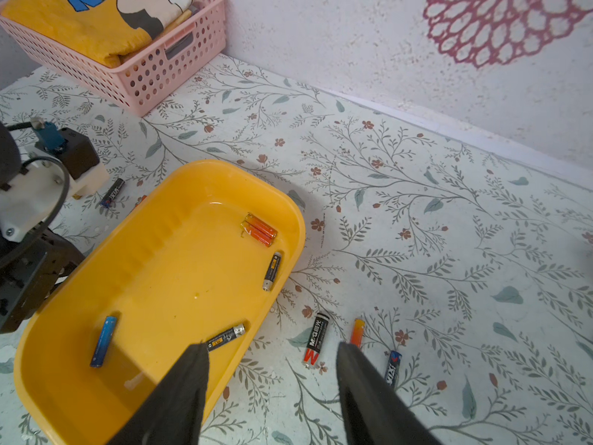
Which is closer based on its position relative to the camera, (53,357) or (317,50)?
(53,357)

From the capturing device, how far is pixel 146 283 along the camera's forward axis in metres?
0.265

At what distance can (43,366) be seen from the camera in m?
0.185

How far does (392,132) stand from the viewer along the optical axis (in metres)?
0.408

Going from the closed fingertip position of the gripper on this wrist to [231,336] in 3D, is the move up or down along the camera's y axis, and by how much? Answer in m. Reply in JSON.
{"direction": "down", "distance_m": 0.059}

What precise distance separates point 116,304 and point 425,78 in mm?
510

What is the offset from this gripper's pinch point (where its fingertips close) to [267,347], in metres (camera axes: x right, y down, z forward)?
(-0.021, 0.069, 0.157)

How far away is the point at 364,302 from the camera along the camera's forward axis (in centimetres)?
28.3

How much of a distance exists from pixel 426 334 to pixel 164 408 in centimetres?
27.7

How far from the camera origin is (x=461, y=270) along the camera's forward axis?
0.309 metres

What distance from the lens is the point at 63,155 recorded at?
17.9 cm

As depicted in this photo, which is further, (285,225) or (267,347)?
(285,225)

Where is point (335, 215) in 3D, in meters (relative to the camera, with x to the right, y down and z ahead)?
(0.049, -0.009, 0.331)

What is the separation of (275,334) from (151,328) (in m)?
0.131

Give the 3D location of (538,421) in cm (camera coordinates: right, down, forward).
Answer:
(21.3, 16.5, 24.8)

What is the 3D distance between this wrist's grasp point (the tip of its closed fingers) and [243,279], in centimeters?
19.2

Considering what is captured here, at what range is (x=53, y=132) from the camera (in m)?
0.175

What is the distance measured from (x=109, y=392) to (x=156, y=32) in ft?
1.513

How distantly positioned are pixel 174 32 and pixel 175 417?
462 millimetres

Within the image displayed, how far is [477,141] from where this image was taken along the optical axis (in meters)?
0.415

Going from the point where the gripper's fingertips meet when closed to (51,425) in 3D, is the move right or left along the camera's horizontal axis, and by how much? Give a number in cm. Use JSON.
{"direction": "left", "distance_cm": 15.7}

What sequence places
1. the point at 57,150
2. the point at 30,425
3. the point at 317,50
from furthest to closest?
the point at 317,50 > the point at 30,425 > the point at 57,150

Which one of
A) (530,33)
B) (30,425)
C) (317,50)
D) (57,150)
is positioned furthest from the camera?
(317,50)

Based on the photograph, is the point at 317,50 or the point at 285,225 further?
the point at 317,50

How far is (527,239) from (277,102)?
0.391 metres

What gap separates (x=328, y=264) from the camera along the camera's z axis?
0.981 feet

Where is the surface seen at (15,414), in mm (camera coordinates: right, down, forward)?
(-260, 165, 206)
